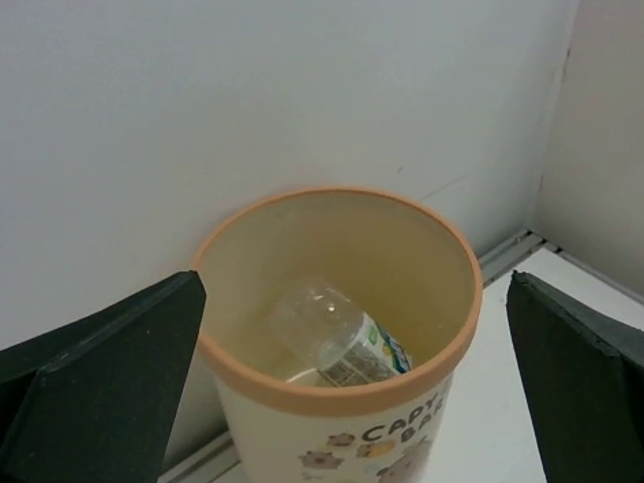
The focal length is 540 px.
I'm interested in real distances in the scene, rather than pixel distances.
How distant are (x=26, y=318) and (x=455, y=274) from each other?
0.346 metres

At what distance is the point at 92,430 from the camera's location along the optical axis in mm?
99

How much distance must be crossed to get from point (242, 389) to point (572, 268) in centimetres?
62.0

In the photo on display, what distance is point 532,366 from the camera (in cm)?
12.4

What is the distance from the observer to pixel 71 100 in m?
0.373

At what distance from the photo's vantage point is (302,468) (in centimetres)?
44.1

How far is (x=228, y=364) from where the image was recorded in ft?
1.225

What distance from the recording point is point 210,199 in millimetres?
483

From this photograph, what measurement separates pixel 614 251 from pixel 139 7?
77.0 cm

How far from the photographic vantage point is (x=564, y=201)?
85.8 cm

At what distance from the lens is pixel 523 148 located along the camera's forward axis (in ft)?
2.611

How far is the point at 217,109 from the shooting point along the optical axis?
17.49 inches

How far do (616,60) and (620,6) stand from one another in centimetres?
7.2

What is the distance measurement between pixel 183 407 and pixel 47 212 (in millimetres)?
275

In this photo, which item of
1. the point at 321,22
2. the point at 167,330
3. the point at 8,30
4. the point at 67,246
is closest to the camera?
the point at 167,330

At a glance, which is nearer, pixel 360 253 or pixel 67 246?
pixel 67 246

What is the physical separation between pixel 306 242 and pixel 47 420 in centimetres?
46.3

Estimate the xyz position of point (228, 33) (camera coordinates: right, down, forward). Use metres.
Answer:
(-0.072, -0.162, 0.417)

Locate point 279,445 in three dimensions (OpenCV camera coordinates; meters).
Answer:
(-0.032, 0.158, 0.425)

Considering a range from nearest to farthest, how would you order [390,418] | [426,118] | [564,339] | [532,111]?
1. [564,339]
2. [390,418]
3. [426,118]
4. [532,111]

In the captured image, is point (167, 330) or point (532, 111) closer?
point (167, 330)

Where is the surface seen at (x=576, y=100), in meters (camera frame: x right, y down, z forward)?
(0.384, -0.213, 0.764)

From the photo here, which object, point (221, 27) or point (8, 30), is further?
point (221, 27)
